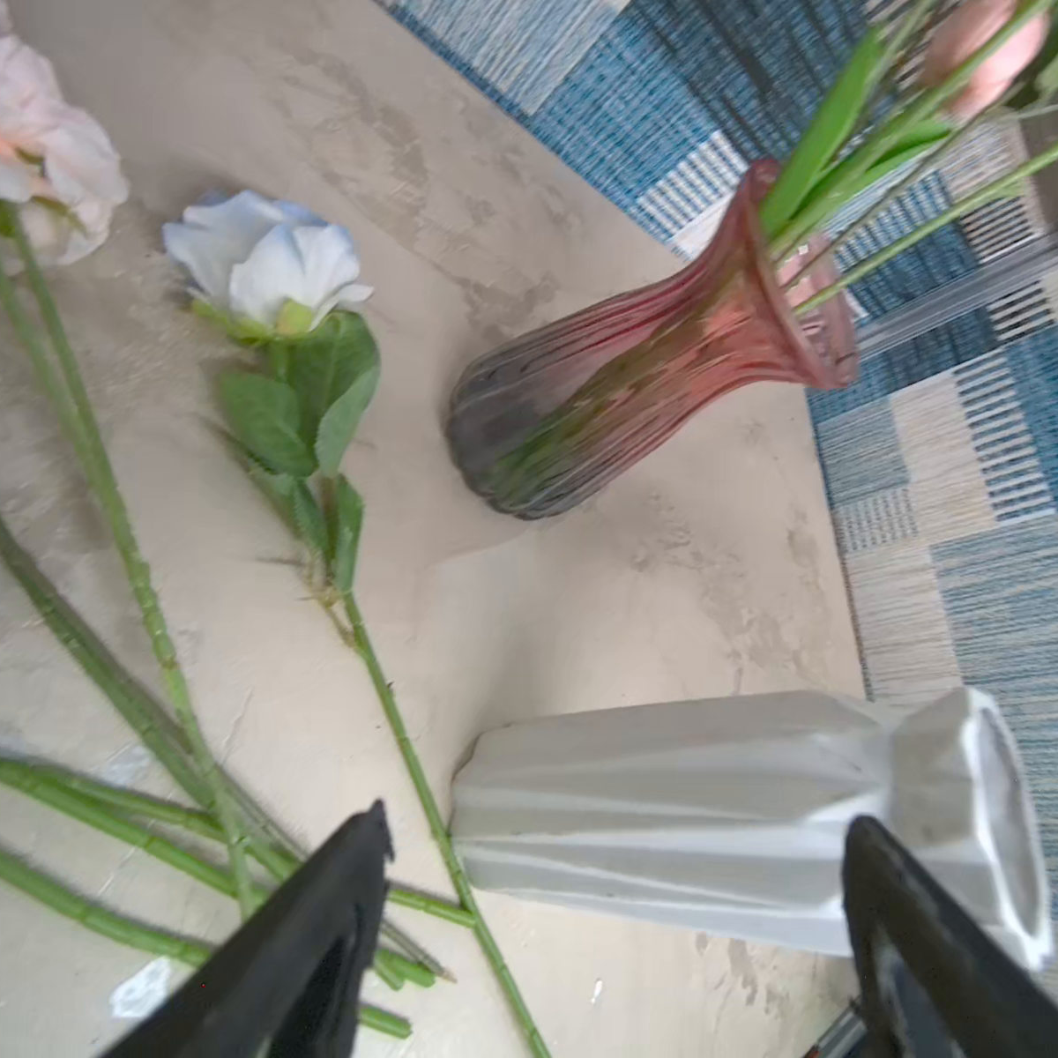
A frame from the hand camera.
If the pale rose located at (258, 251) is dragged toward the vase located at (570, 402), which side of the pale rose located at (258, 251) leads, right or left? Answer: right
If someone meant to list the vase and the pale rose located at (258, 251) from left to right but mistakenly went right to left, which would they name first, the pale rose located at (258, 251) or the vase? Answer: the vase
